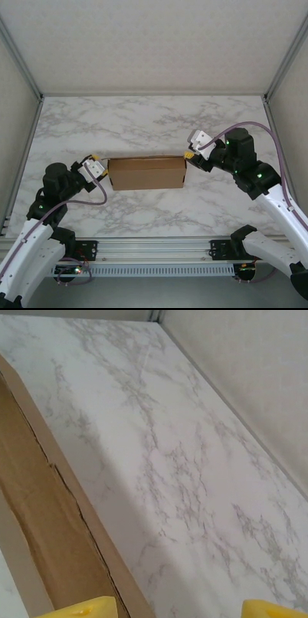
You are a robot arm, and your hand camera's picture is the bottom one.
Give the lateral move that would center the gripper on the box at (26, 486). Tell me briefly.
My estimate is 11.9 centimetres left.

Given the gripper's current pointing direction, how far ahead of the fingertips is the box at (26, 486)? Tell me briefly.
Around 14.1 centimetres forward.

